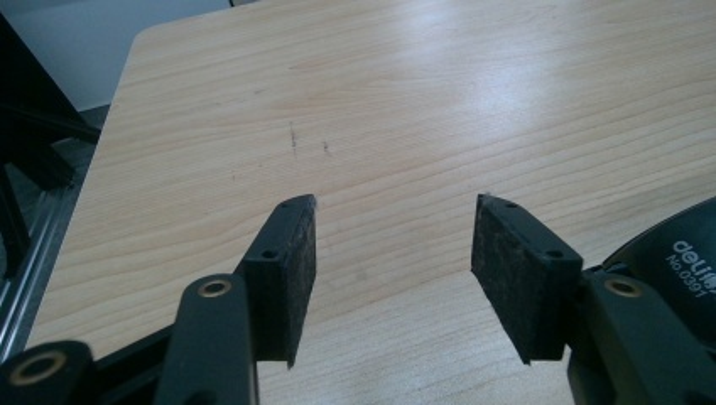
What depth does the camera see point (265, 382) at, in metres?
0.152
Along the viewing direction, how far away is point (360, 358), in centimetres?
15.4
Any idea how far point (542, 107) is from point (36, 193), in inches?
59.1
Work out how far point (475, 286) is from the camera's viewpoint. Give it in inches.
6.7
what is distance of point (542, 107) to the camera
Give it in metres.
0.249
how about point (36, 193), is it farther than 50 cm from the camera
Yes
